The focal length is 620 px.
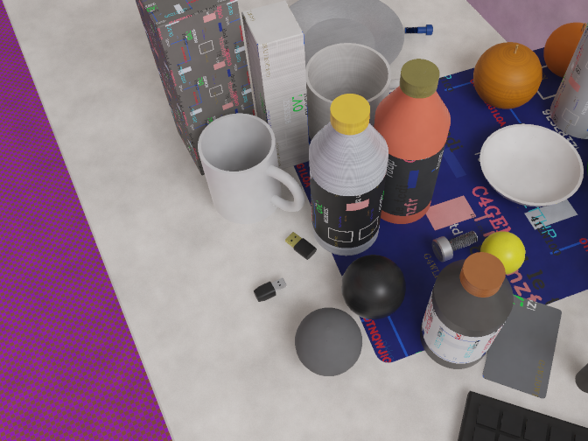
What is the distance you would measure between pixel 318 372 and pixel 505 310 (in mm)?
157

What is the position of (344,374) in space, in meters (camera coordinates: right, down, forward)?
(0.043, 0.133, 0.536)

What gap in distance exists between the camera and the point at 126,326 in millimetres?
1416

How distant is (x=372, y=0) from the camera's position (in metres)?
0.76

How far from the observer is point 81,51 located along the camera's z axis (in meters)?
0.76

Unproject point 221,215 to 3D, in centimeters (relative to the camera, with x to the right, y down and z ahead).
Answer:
(-7.2, -0.5, 62.5)

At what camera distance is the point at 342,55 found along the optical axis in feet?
2.11

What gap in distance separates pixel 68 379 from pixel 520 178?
109.2cm

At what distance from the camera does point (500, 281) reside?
434 millimetres

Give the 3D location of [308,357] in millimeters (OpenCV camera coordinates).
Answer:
(12, 110, 502)

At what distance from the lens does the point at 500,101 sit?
0.65 metres

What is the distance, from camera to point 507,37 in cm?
129.7

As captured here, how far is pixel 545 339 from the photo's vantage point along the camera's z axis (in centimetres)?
54.0

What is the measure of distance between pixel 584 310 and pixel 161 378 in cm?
38.1

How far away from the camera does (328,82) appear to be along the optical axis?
26.40 inches

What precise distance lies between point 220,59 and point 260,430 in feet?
1.04

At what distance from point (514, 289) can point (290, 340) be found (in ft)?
0.70
